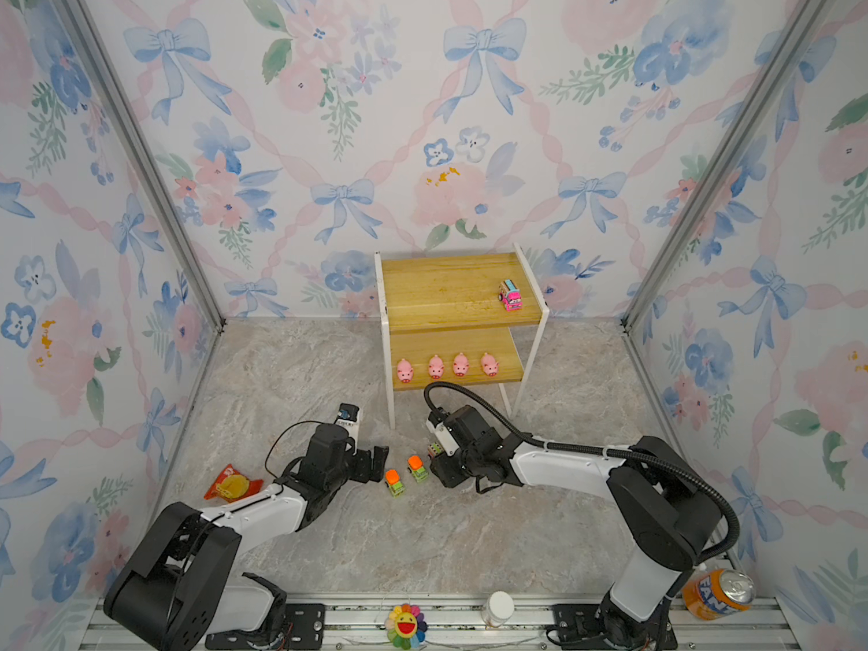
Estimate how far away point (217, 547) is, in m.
0.446
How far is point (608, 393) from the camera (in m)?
1.074
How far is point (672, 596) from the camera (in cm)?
59.2
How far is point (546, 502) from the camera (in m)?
0.904
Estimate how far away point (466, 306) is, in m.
0.791
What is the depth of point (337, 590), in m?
0.798
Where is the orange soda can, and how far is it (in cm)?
(720, 592), 69.4 cm
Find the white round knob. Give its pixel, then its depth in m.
(499, 607), 0.708 m
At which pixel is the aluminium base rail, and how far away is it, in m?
(676, 646), 0.732 m
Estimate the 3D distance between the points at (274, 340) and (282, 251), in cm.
24.3
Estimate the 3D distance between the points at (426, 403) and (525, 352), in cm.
46.7
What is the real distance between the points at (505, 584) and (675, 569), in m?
0.384
